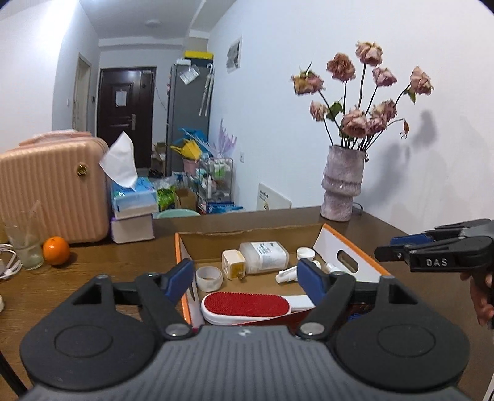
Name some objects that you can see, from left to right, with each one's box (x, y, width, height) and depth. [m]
- orange fruit: [43, 236, 27, 29], 0.336 m
- blue tissue pack: [112, 177, 46, 43], 0.446 m
- cardboard storage box: [175, 224, 214, 103], 0.479 m
- cardboard storage box: [175, 188, 22, 23], 2.298 m
- white tape roll: [196, 266, 27, 26], 0.383 m
- red lint brush: [201, 292, 113, 33], 0.299 m
- clear plastic bottle: [239, 242, 50, 32], 0.415 m
- dried pink rose: [291, 71, 33, 24], 0.434 m
- dried pink rose: [309, 101, 19, 21], 0.643 m
- gray ceramic vase: [320, 146, 45, 76], 0.661 m
- dried pink rose: [327, 53, 29, 29], 0.446 m
- dried pink rose: [341, 108, 28, 30], 0.464 m
- dried pink rose: [356, 41, 26, 26], 0.424 m
- dried pink rose: [368, 117, 18, 17], 0.523 m
- dried pink rose: [371, 99, 26, 25], 0.504 m
- dried pink rose: [372, 67, 25, 20], 0.424 m
- dried pink rose: [410, 66, 24, 29], 0.418 m

